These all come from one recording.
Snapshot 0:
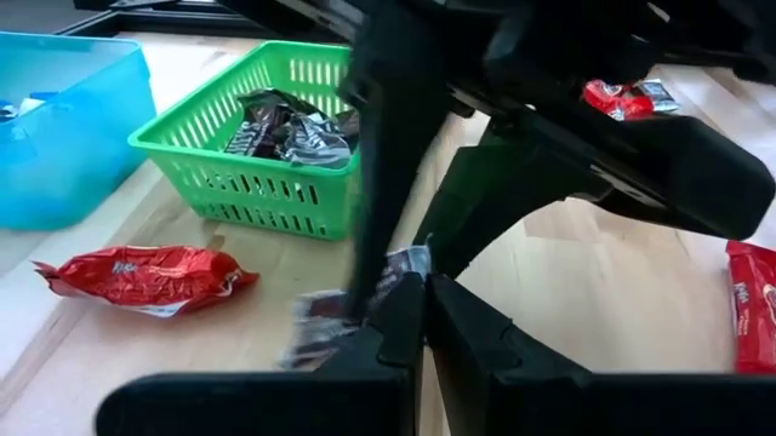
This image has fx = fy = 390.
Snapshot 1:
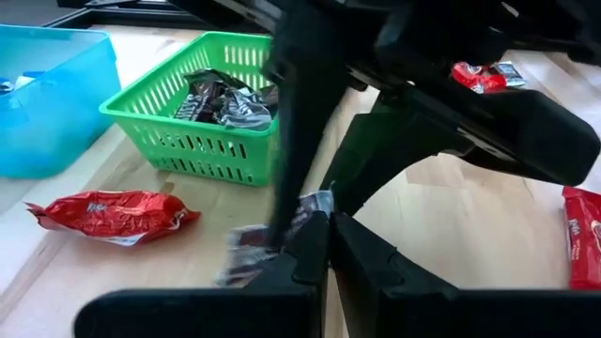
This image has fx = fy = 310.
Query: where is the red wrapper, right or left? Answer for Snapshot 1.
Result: left
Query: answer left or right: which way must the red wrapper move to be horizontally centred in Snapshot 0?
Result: right
